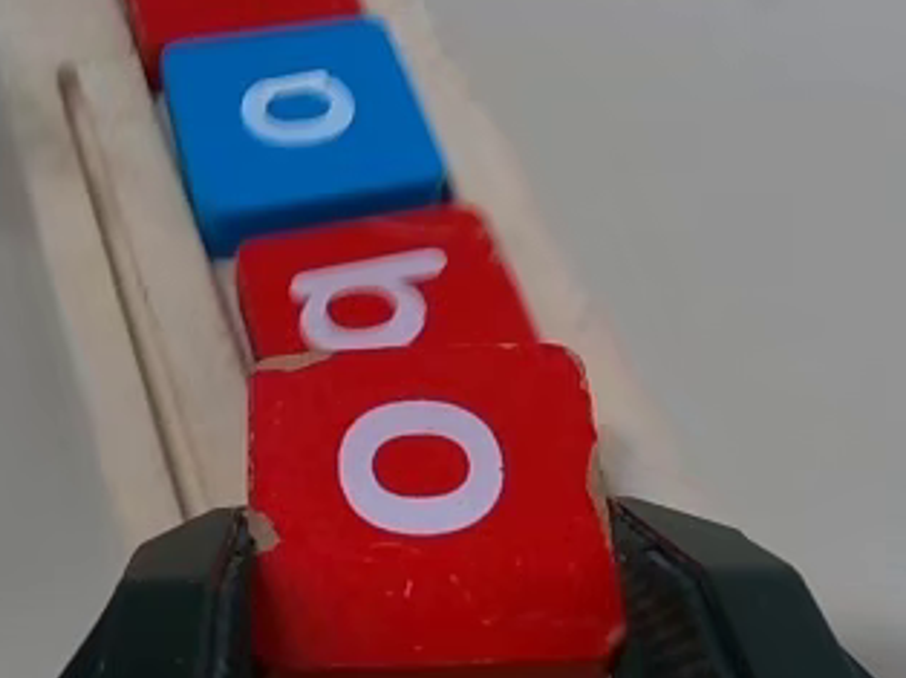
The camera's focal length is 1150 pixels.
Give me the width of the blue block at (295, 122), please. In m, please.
Maybe 0.027 meters.
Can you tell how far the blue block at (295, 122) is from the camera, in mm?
About 127 millimeters.
